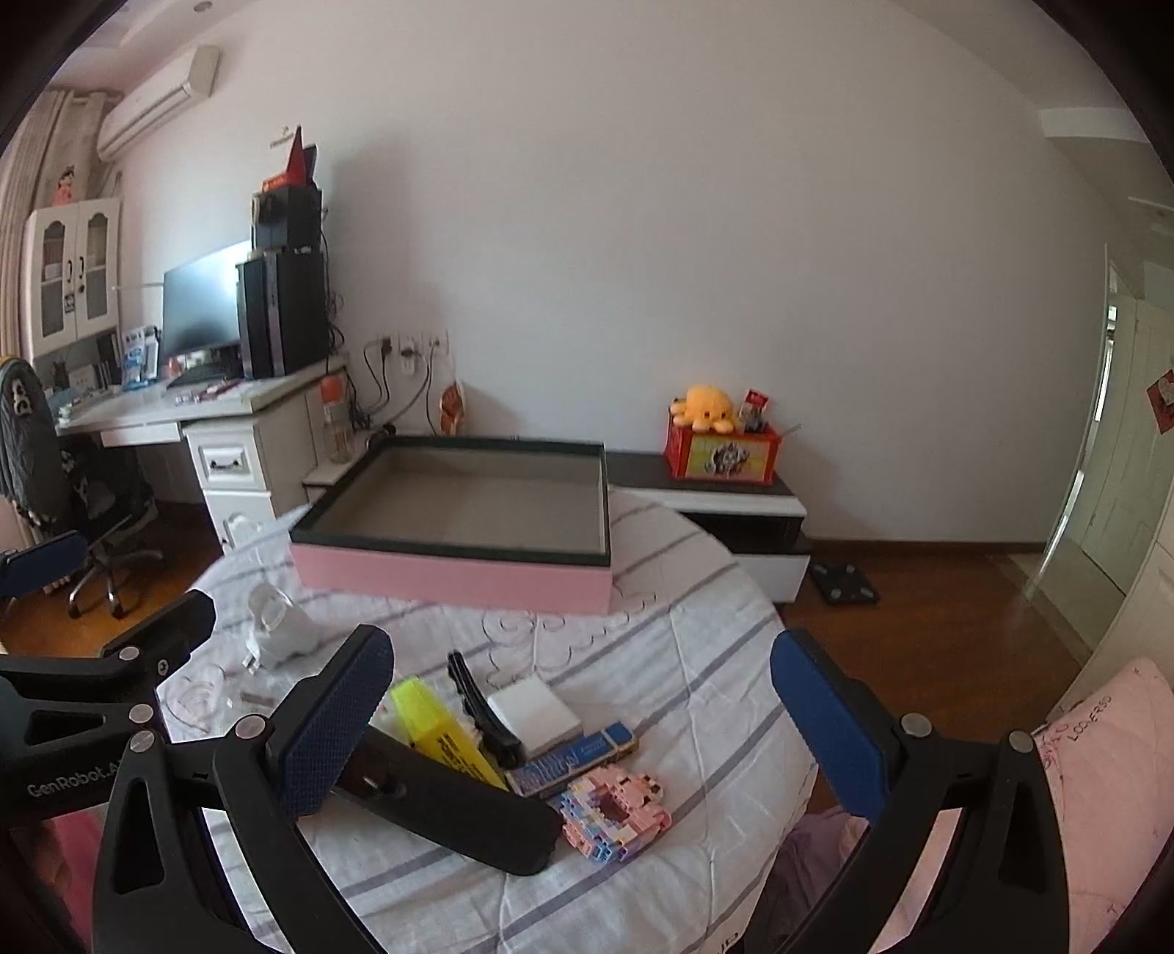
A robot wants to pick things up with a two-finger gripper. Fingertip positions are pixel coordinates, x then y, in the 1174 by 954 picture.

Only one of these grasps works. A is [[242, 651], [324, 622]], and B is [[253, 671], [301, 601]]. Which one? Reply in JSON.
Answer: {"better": "B", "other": "slips"}

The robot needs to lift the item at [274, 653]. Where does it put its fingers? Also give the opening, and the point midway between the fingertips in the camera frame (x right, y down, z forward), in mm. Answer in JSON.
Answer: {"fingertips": [[244, 621], [322, 641]], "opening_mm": 84, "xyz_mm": [-231, 99, 286]}

